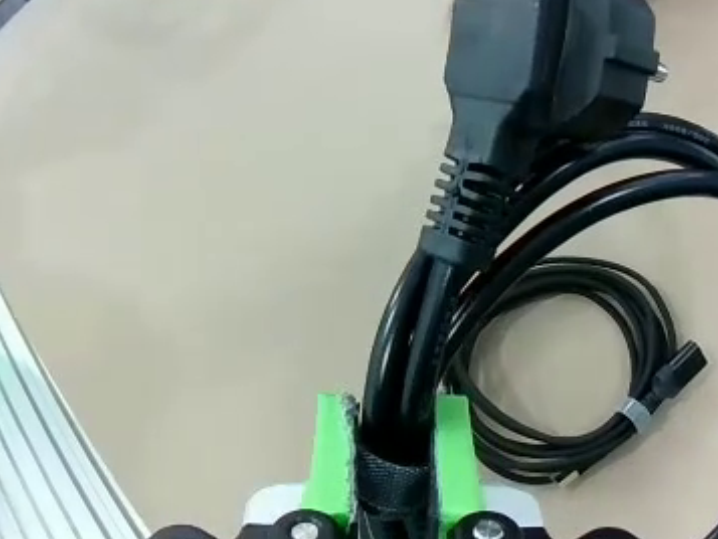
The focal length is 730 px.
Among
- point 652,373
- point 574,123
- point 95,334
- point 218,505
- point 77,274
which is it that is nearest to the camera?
point 574,123

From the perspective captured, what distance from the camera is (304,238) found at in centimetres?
53.7

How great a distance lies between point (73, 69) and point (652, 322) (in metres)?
0.72

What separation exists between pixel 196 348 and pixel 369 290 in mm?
138

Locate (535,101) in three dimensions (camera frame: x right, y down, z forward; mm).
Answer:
(31, -30, 124)

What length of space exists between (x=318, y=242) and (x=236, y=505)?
197 mm

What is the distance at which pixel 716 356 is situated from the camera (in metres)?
0.38

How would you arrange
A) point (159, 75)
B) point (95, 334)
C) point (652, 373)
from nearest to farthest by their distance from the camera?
point (652, 373), point (95, 334), point (159, 75)

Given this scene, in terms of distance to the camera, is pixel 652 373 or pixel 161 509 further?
pixel 161 509

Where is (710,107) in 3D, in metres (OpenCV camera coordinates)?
(0.247, -0.112, 0.460)

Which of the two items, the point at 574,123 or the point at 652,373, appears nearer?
the point at 574,123

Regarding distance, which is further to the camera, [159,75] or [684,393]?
[159,75]

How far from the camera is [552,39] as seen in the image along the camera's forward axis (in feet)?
0.40

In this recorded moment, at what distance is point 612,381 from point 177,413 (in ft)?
0.97

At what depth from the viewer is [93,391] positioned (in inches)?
21.32

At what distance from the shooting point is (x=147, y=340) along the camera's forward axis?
0.55 metres

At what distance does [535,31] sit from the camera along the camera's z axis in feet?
0.40

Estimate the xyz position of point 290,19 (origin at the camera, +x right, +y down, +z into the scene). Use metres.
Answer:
(-0.068, -0.247, 0.688)

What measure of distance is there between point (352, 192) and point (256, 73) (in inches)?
7.79

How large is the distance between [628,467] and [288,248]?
28.9 centimetres

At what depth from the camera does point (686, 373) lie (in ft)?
1.20

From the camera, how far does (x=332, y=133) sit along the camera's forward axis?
58.1 centimetres

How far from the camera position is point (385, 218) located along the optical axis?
519 mm
